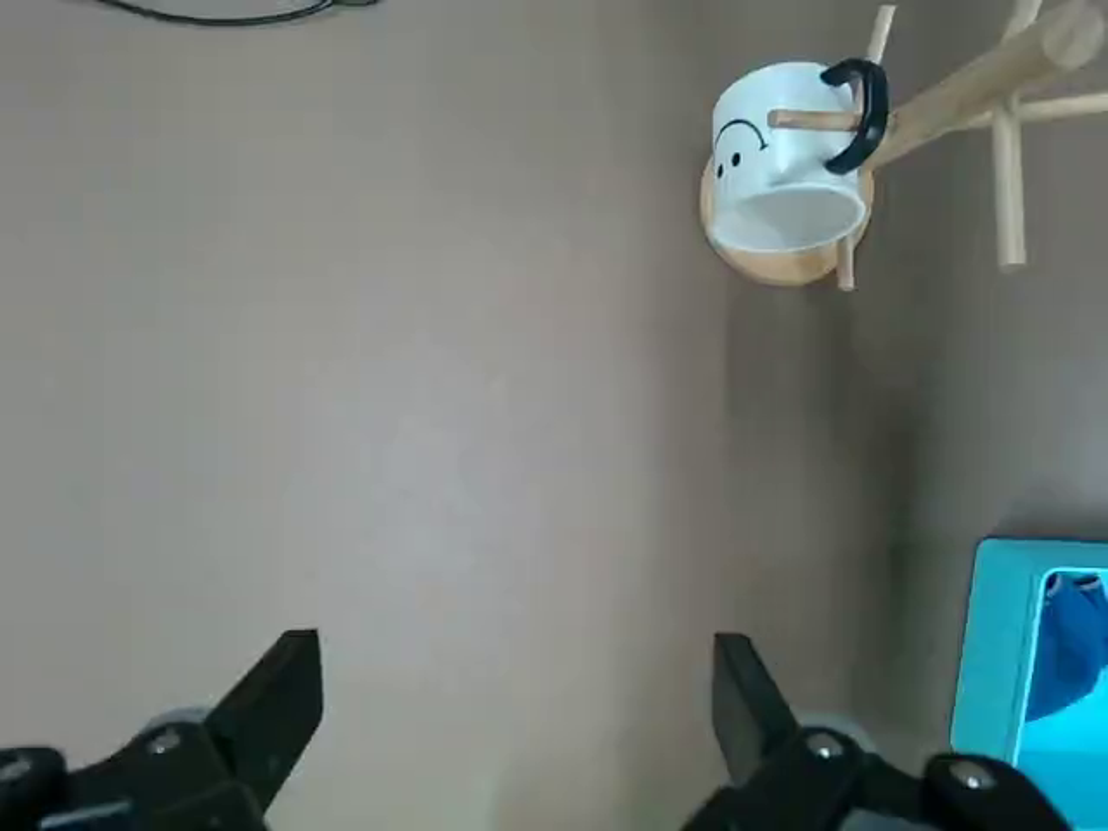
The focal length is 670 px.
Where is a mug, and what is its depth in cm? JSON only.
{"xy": [786, 191], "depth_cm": 40.1}
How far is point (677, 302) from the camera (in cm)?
61.0
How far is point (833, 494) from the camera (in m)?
0.64
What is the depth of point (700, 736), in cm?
67.2
